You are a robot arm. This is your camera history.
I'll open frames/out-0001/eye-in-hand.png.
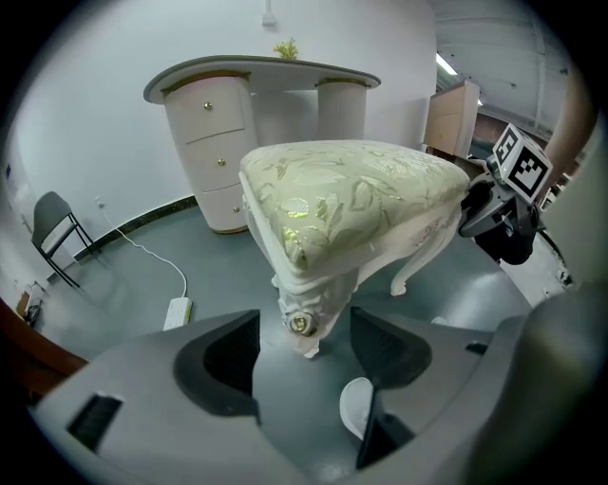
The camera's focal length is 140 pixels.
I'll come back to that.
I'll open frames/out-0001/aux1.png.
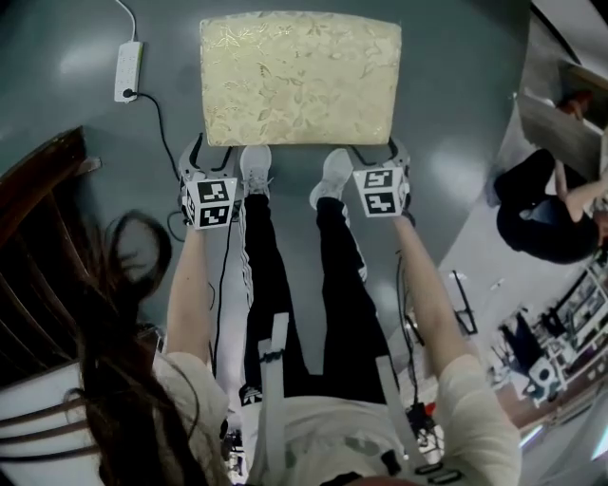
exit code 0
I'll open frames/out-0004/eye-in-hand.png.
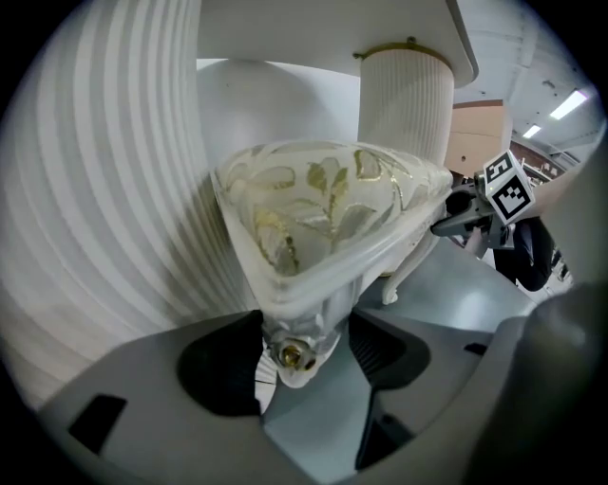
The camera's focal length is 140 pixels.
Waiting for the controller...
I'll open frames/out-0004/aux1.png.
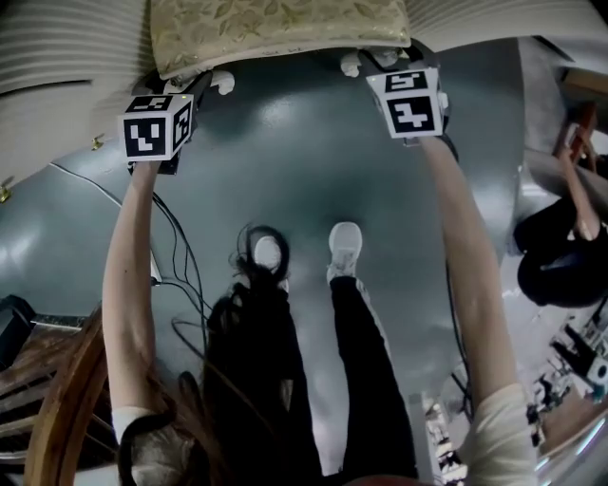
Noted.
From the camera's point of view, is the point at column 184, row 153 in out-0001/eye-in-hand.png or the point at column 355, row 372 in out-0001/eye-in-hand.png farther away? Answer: The point at column 184, row 153 in out-0001/eye-in-hand.png.
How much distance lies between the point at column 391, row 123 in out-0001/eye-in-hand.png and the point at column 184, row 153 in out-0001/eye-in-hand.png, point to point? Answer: About 1668 millimetres.
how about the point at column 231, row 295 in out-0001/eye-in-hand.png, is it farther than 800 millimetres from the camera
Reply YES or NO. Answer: NO.
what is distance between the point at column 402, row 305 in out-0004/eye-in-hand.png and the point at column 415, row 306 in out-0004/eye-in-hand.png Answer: About 55 millimetres.
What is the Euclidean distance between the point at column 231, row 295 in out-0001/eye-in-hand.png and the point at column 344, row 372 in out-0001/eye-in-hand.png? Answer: About 444 millimetres.
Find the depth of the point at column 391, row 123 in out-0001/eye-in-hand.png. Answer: About 1020 millimetres.
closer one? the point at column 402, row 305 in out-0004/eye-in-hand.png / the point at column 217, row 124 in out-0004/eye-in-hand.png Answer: The point at column 217, row 124 in out-0004/eye-in-hand.png.
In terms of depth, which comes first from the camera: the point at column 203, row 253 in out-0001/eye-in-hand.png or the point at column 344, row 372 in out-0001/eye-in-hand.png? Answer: The point at column 344, row 372 in out-0001/eye-in-hand.png.
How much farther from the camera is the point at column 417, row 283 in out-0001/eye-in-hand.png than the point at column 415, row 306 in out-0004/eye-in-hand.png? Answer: 60 millimetres.
